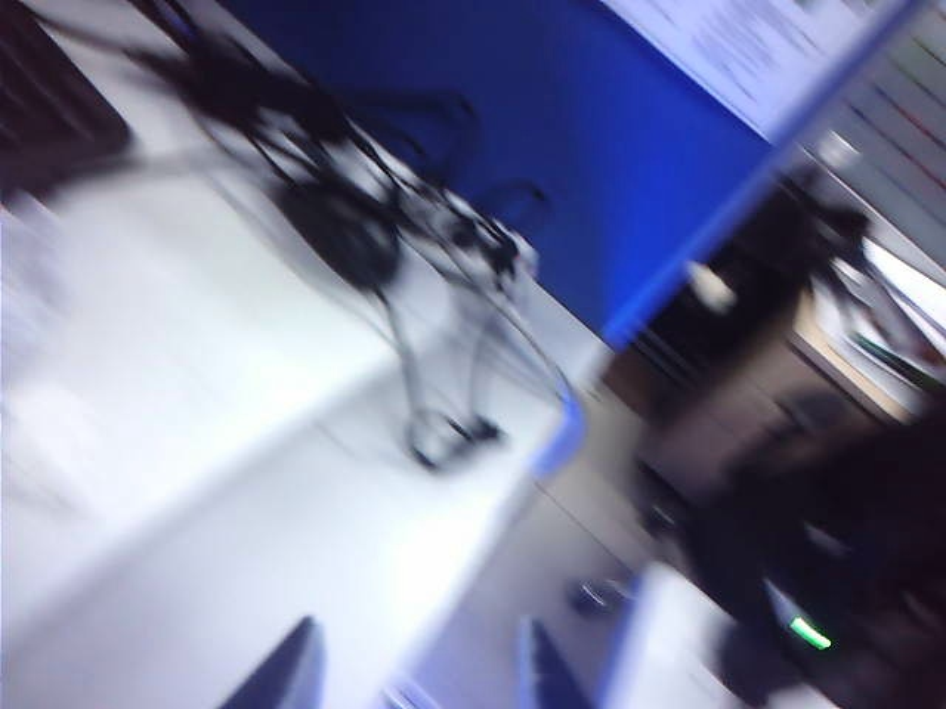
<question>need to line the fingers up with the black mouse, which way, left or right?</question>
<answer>left</answer>
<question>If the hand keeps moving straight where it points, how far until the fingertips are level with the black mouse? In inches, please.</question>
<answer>14.4</answer>
